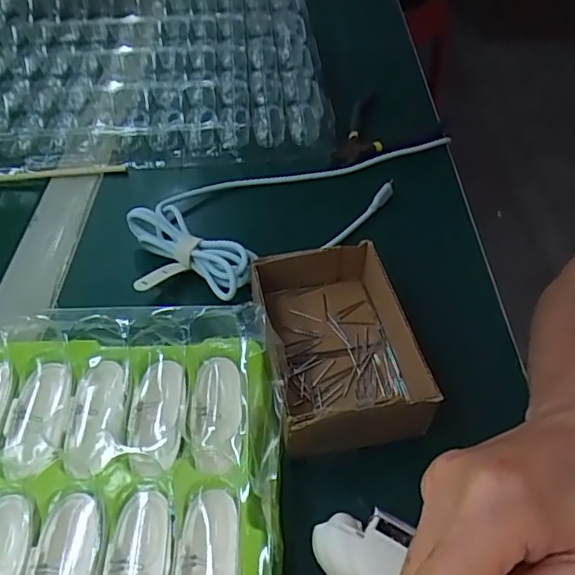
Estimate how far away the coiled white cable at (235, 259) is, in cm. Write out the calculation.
Edge pixels: (135, 208), (448, 143)
Real span: about 24.6 cm
Apparent span = sqrt((448 - 135)^2 + (208 - 143)^2) = 320 px
Focal length: about 560 px
Depth = focal length * real span / apparent span = 560 * 24.6 / 320 = 43.0 cm
